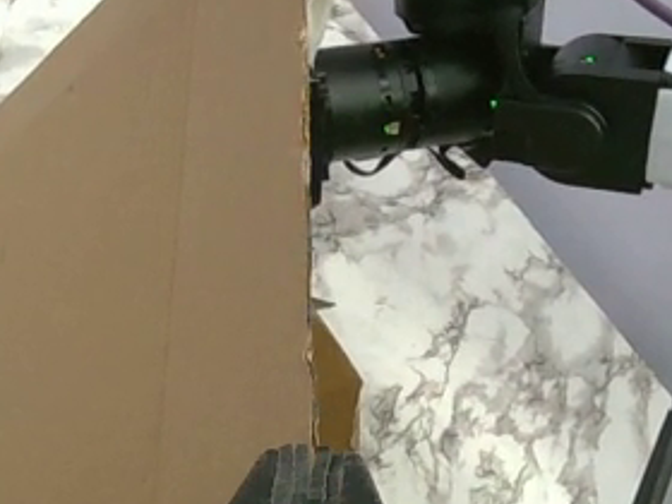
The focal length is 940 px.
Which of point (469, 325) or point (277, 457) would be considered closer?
point (277, 457)

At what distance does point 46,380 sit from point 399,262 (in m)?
0.47

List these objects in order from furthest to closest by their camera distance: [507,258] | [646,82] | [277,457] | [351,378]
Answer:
[507,258], [351,378], [646,82], [277,457]

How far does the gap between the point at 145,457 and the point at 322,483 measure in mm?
69

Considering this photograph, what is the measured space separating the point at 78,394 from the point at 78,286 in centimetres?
3.9

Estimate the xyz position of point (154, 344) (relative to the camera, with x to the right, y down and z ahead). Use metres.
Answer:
(-0.040, 0.020, 0.206)

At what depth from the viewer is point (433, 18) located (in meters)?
0.46

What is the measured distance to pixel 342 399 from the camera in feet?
1.73

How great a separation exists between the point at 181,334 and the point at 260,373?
3.6 cm

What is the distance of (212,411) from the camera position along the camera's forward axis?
0.18 m

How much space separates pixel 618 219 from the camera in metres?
0.86

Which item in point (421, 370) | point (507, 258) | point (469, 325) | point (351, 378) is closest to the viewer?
point (351, 378)

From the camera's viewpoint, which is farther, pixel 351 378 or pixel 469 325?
pixel 469 325

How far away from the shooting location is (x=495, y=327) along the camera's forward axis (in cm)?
73.7

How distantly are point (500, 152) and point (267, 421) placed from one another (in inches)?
13.15

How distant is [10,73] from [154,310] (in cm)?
39.5

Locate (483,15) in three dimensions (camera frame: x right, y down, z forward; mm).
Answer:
(69, -109, 452)

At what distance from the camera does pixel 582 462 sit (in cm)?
71.4

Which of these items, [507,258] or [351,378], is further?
[507,258]

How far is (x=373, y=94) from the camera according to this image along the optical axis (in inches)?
17.84

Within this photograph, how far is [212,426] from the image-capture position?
0.573 feet

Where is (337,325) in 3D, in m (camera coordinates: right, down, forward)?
(0.001, 0.049, 0.622)

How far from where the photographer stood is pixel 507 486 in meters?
0.64
